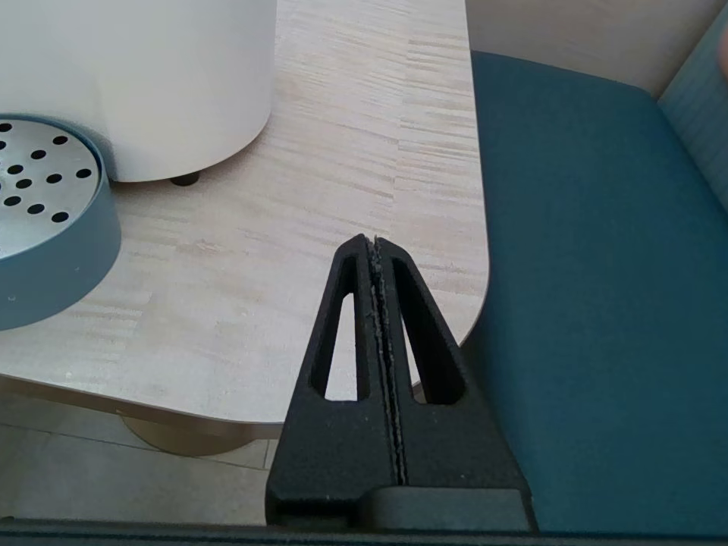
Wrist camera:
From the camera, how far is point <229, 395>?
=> About 24 cm.
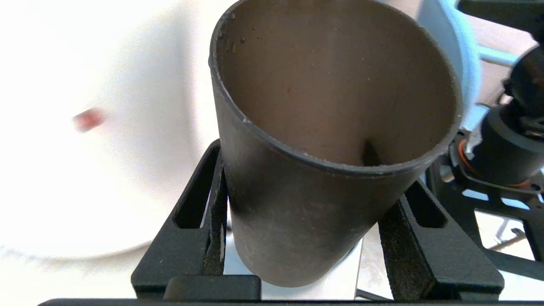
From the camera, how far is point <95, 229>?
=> About 16 cm.
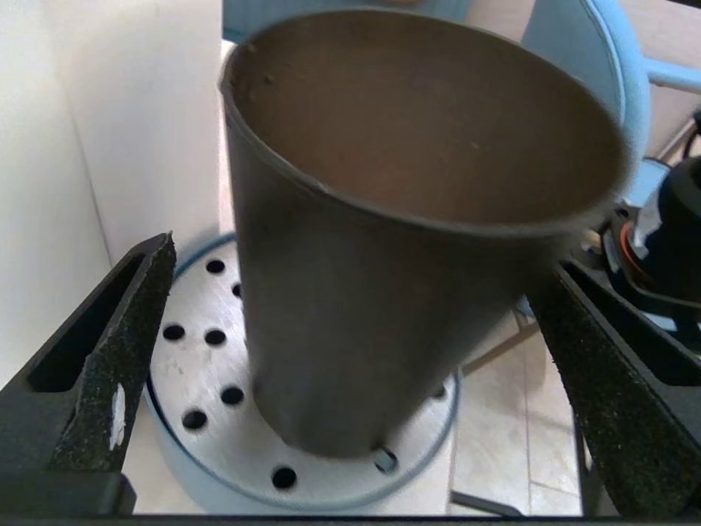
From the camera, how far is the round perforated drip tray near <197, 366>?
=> About 17 cm.
